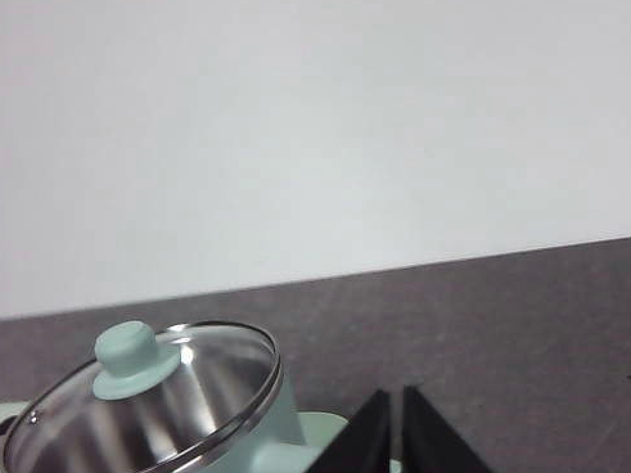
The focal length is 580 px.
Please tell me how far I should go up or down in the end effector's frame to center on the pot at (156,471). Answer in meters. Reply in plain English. The up/down move of the end effector in its own frame that lines it up with the pot at (156,471) is 0.117 m down.
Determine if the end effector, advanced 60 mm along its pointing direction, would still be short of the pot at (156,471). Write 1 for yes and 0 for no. 1
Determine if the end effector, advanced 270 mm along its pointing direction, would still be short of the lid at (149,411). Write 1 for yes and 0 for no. 0
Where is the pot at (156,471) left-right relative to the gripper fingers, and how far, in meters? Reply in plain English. For the fingers to line up with the pot at (156,471), the hand should shift 0.113 m to the left.
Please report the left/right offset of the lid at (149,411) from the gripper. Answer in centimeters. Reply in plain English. The side-to-side move that centers the gripper on the lid at (149,411) is 14.5 cm to the left.
